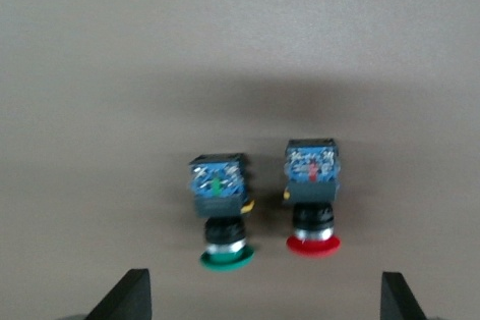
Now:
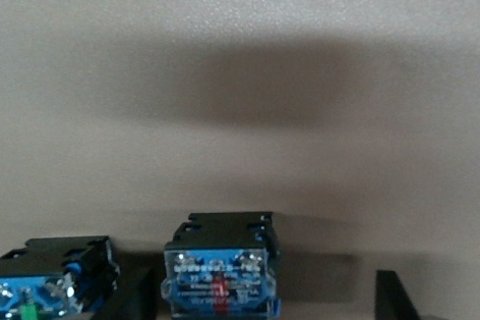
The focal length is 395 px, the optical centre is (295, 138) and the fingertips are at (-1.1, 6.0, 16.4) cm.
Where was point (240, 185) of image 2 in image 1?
[315, 126]
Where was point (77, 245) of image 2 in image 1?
[231, 154]
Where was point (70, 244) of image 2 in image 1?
[227, 154]
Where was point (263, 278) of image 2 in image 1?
[335, 161]
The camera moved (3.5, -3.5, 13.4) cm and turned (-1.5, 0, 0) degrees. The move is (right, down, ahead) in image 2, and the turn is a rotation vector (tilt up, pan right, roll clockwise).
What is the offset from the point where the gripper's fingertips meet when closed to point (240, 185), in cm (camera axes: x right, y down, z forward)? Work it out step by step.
In image 1: (315, 126)
Lens distortion: small
Without the rotation = (315, 126) rotated by (1.5, 0, 0) degrees = (315, 116)
Parallax in x = 315 - 240 = 75 px
Pixels from centre = 315 - 295 = 20 px
Depth = (focal length * move right - pixels from centre * move ahead) / parallax = (395 * 3.5 - 20 * 13.4) / 75 = (1382.5 - 268) / 75 = 1114.5 / 75 = 14.9 cm
Right of the camera = (x - centre x) * depth / focal length = (240 - 295) * 14.9 / 395 = -2.1 cm
Down from the camera = (y - centre y) * depth / focal length = (185 - 138) * 14.9 / 395 = 1.8 cm
Offset = (right, down, depth) - fingertips = (-2.1, 1.8, 14.9) - (-1.1, 6.0, 16.4) = (-1.0, -4.2, -1.5) cm
Between the fingers? no
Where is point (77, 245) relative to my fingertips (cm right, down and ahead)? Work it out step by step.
In image 1: (231, 154)
Lens distortion: small
Without the rotation = (231, 154) rotated by (1.5, 0, 0) degrees = (231, 144)
Parallax in x = 231 - 77 = 154 px
Pixels from centre = 231 - 295 = -64 px
Depth = (focal length * move right - pixels from centre * move ahead) / parallax = (395 * 3.5 - (-64) * 13.4) / 154 = (1382.5 - (-857.6)) / 154 = 2240.1 / 154 = 14.5 cm
Right of the camera = (x - centre x) * depth / focal length = (77 - 295) * 14.5 / 395 = -8.0 cm
Down from the camera = (y - centre y) * depth / focal length = (245 - 138) * 14.5 / 395 = 3.9 cm
Offset = (right, down, depth) - fingertips = (-8.0, 3.9, 14.5) - (-1.1, 6.0, 16.4) = (-6.9, -2.1, -1.9) cm
Between the fingers? no
